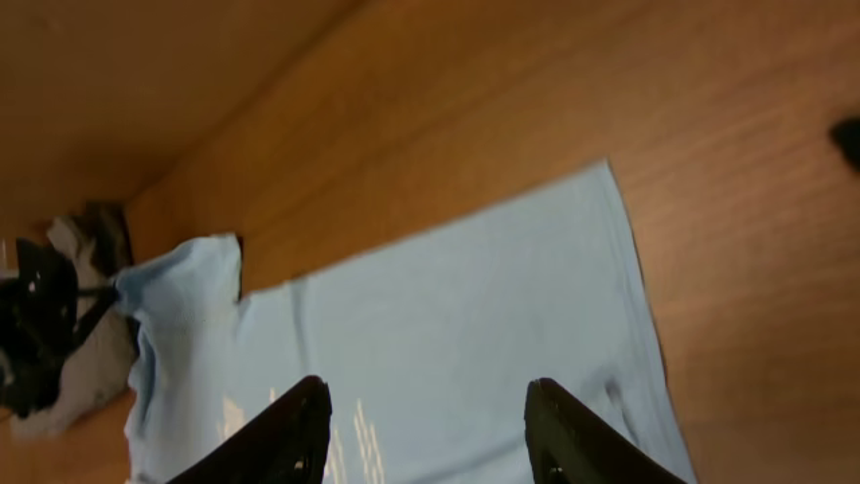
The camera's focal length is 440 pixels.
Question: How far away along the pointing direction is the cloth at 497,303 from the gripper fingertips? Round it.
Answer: 22 cm in the pointing direction.

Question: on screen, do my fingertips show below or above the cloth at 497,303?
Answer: The fingertips appear below the cloth at 497,303 in the photo.

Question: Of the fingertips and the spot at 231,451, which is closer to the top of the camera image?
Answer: The fingertips are nearer the top of the camera image than the spot at 231,451.

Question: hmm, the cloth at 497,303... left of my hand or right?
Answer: It's right for the cloth at 497,303.

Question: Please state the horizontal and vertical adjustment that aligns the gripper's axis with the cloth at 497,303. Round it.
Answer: You'd move 6 cm to the right and 12 cm down.

